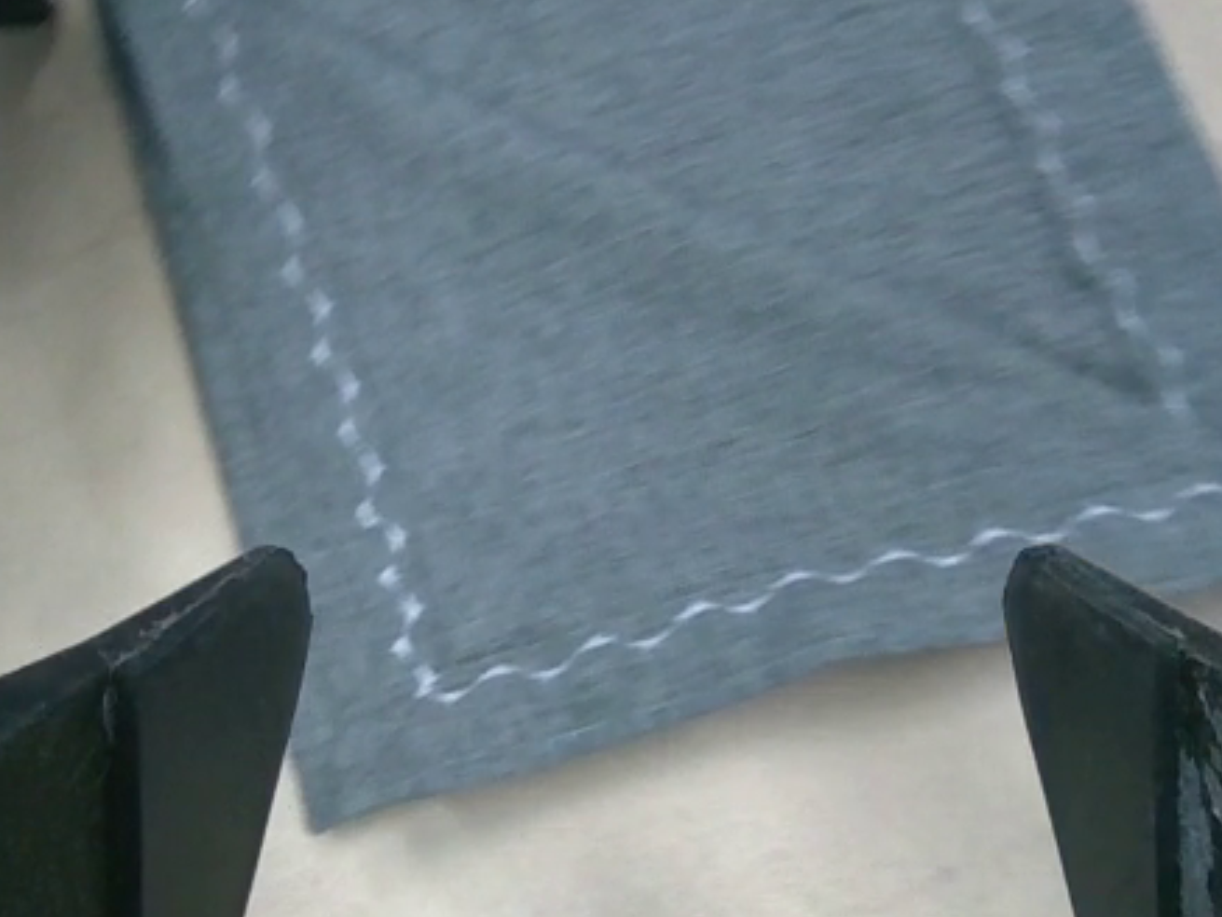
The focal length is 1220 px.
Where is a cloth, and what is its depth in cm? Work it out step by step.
Pixel: (731, 306)
Edge pixels: (194, 351), (1171, 86)
Span in the image = sqrt((1171 - 194)**2 + (351 - 86)**2) = 1012 px
Actual span ~ 25.2 cm
Distance = focal length * actual span / span in the image = 1220 * 25.2 / 1012 = 30.4 cm
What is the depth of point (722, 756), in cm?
27.1
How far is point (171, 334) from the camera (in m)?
0.305
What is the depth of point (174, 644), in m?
0.110
